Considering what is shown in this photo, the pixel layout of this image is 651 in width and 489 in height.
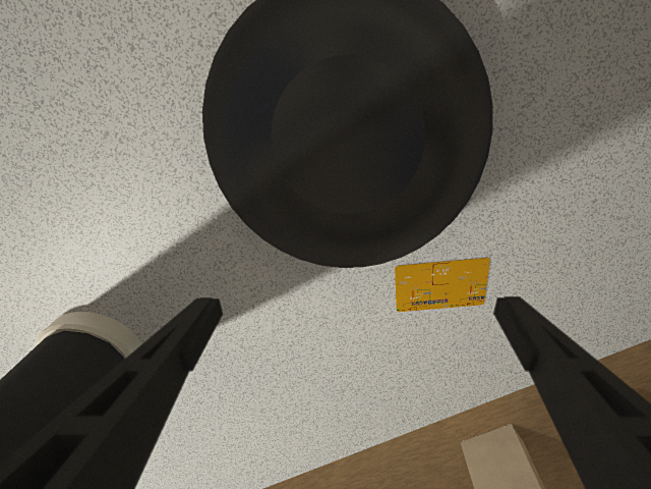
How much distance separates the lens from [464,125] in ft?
0.735

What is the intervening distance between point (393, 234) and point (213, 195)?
148 mm

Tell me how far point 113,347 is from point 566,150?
1.409ft

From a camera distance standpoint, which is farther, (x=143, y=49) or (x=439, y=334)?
(x=439, y=334)

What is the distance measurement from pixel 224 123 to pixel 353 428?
377 mm

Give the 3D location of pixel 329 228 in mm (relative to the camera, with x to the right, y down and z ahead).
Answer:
(4, -13, 274)

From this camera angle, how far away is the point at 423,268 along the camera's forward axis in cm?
29.7

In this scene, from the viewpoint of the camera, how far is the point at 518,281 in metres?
0.300

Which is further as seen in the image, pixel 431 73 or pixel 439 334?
pixel 439 334

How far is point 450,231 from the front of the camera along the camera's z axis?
27.9 centimetres

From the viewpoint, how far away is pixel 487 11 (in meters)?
0.204

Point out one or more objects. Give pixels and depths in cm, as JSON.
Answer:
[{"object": "plate", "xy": [347, 125], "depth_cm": 23.9}, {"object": "card", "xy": [441, 284], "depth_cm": 30.5}]

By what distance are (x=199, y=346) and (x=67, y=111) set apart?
0.253 m

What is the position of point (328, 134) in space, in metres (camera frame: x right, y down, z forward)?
(0.003, -0.079, 0.243)

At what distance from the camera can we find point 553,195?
258mm

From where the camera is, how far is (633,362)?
55.28 inches

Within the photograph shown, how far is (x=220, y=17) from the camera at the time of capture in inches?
8.53
